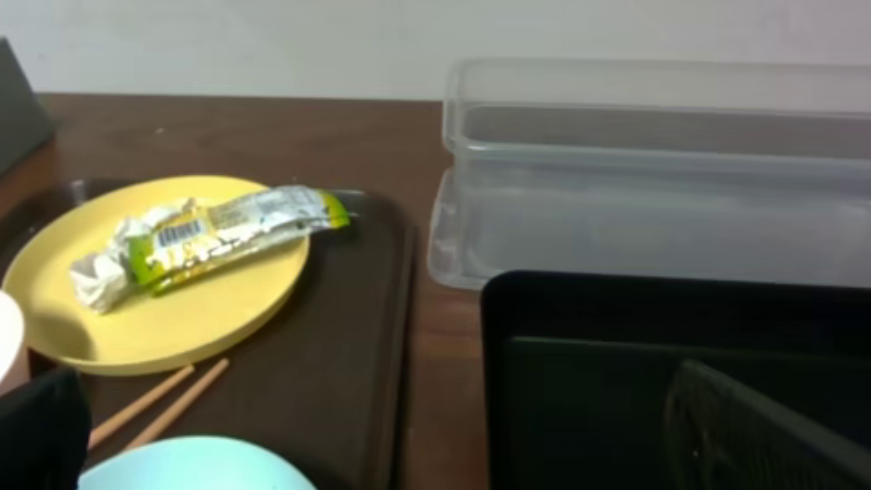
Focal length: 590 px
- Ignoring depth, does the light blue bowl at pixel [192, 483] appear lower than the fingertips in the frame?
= yes
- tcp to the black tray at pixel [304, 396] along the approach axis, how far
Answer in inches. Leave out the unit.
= 6.2
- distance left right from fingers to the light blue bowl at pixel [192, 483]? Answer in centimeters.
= 6.8 to the left
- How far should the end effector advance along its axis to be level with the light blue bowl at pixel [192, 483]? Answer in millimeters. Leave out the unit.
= 89
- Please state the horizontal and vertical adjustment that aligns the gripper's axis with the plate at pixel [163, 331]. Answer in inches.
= 4.6 to the left, then 5.4 down
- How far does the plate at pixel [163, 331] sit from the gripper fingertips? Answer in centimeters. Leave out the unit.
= 27.2
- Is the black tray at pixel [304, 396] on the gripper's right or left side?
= left
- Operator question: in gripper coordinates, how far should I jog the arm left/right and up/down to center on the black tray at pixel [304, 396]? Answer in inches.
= 1.3 to the left, then 5.6 down
